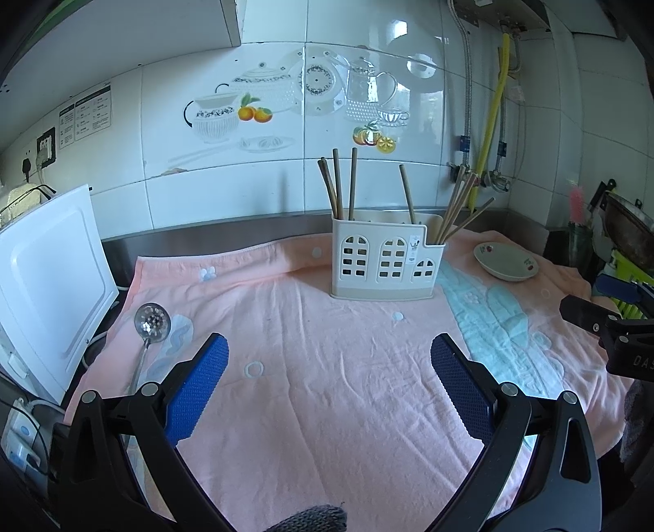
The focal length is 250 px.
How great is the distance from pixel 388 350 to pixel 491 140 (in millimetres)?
591

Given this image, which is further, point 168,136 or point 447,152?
point 447,152

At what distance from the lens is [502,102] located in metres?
0.44

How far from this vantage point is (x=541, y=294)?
0.42 m

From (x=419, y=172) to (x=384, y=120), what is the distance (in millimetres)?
150

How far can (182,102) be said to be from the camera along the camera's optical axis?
0.34m

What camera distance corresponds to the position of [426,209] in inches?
21.93

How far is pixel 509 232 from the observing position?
0.65 m

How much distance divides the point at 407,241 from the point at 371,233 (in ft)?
0.20

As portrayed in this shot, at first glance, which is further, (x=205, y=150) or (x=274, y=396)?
(x=205, y=150)

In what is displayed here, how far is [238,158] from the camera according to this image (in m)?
0.42

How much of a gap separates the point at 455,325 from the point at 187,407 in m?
0.40

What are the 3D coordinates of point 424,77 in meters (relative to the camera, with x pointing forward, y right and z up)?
(0.423, 0.215, 0.421)

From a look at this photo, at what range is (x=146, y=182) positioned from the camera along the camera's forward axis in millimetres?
384

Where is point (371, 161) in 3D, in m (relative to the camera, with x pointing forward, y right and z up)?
(0.495, 0.089, 0.217)

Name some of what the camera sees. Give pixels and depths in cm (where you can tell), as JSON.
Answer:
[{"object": "white boxy appliance", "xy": [44, 286]}, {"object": "pink terry towel", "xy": [327, 368], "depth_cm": 30.2}, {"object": "perforated round-bowled metal skimmer spoon", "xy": [152, 323], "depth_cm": 31.1}]

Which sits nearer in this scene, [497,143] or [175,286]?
[175,286]

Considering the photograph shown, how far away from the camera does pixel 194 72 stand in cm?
31.3
